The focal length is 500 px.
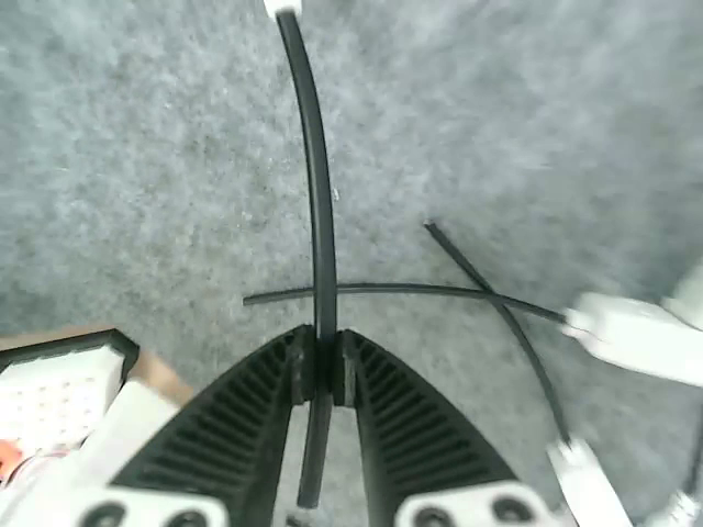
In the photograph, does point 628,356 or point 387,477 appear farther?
point 628,356

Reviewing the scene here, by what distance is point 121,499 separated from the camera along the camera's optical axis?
0.072 m

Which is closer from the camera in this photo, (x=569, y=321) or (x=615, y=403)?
(x=569, y=321)

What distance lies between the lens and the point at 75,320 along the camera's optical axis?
0.212 m

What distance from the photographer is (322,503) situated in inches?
10.29

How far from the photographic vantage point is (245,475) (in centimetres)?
8.2

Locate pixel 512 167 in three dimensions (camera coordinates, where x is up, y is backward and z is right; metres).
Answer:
(0.034, -0.185, 0.061)

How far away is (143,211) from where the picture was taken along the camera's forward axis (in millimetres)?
191

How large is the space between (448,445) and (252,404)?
39mm

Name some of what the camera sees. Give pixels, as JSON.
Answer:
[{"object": "plug", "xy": [285, 8]}]

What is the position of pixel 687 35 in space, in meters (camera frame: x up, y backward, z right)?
(0.074, -0.165, 0.114)

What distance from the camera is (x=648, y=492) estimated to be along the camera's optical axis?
0.272 metres

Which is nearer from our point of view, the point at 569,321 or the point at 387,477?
the point at 387,477

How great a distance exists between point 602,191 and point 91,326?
214mm

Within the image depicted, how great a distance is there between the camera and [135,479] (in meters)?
0.080

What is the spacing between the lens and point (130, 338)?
0.216 metres

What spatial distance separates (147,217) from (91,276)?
0.037 metres

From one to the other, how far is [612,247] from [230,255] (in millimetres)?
153
